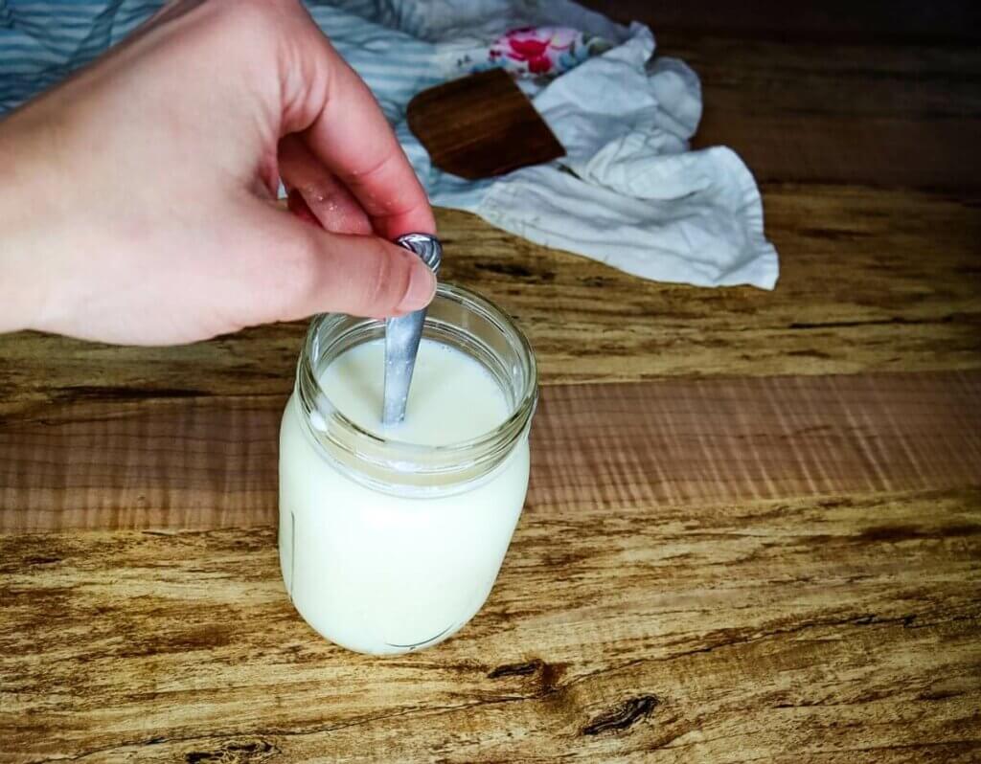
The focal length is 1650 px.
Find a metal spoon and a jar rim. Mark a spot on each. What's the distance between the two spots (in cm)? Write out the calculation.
Metal spoon: at (405, 335), depth ≈ 52.0 cm
Jar rim: at (402, 451), depth ≈ 50.7 cm
Gap in the image plane ≈ 3.6 cm
Depth gap = 52.0 - 50.7 = 1.3 cm
Distance = sqrt(gap in the image plane^2 + depth gap^2) = sqrt(3.6^2 + 1.3^2) = 3.8 cm
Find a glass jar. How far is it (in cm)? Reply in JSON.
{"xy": [399, 495], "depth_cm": 52.1}
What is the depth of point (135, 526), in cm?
59.5
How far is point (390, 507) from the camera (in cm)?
52.3
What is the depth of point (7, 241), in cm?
45.7
